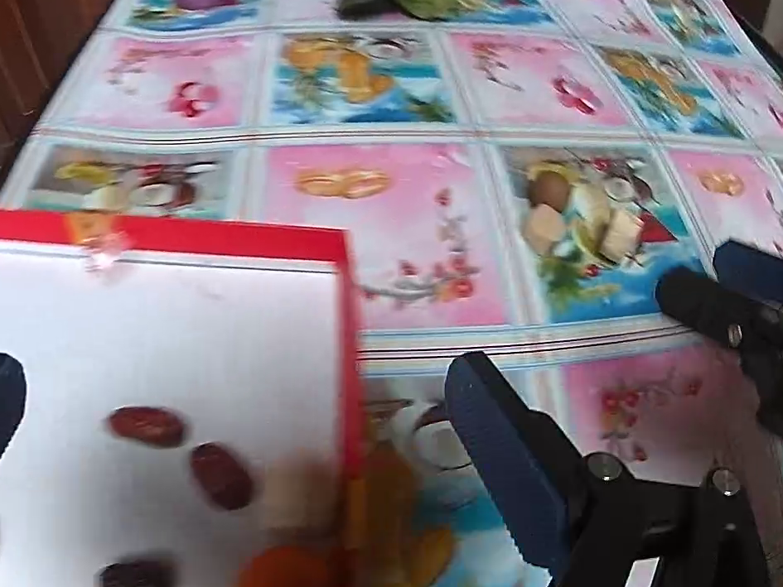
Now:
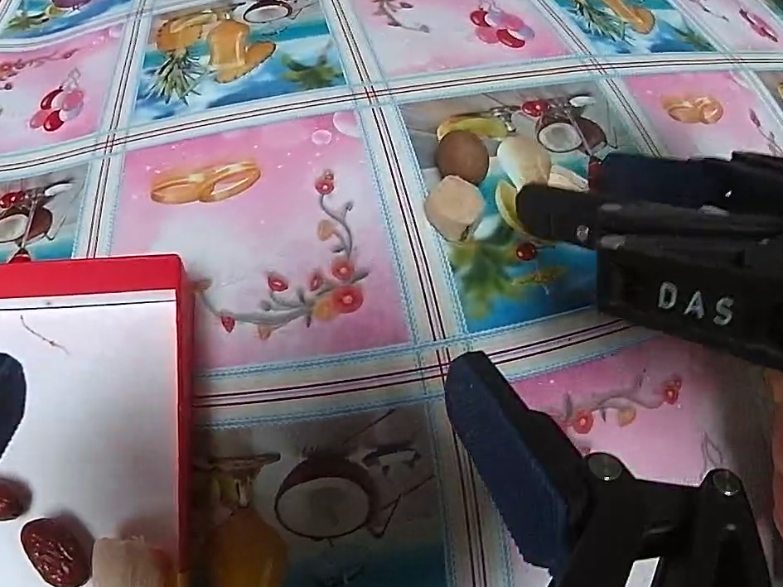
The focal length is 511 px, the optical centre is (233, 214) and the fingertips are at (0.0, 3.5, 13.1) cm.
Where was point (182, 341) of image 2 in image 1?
[348, 304]
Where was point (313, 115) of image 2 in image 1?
[431, 143]
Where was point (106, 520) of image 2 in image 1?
[266, 449]
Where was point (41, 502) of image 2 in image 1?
[198, 433]
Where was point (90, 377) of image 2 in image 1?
[253, 327]
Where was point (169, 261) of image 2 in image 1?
[338, 237]
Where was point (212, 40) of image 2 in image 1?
[339, 66]
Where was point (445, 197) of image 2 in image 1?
[539, 222]
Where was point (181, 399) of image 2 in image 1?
[347, 350]
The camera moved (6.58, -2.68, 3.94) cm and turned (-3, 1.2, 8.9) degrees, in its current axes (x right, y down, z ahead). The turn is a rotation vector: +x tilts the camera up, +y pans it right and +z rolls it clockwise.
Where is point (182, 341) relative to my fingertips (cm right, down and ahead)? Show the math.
Same point in image 1: (348, 304)
Lens distortion: small
Without the rotation = (348, 304) rotated by (3, -1.2, -8.9) degrees = (346, 259)
Disparity in x = 346 − 182 = 164 px
Pixels from centre = 346 − 233 = 113 px
Depth = (focal length × move right − pixels from centre × move ahead) / disparity = (511 × 6.58 − 113 × 3.94) / 164 = (3362.38 − 445.22) / 164 = 2917.16 / 164 = 17.8 cm
Right of the camera = (x − centre x) × depth / focal length = (182 − 233) × 17.8 / 511 = -1.8 cm
Down from the camera = (y − centre y) × depth / focal length = (341 − 214) × 17.8 / 511 = 4.4 cm
Offset = (right, down, depth) − fingertips = (-1.8, 4.4, 17.8) − (0.0, 3.5, 13.1) = (-1.8, 0.9, 4.7) cm
Is that point where the fingertips would close? no
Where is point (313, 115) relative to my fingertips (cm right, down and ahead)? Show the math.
Same point in image 1: (431, 143)
Lens distortion: too large to triangulate
Estimated depth ≈ 25.6 cm
Right of the camera ≈ 4.1 cm
Down from the camera ≈ -5.1 cm
Offset = (right, down, depth) − fingertips = (4.1, -5.1, 25.6) − (0.0, 3.5, 13.1) = (4.1, -8.6, 12.5) cm
Is that point where the fingertips would close? no
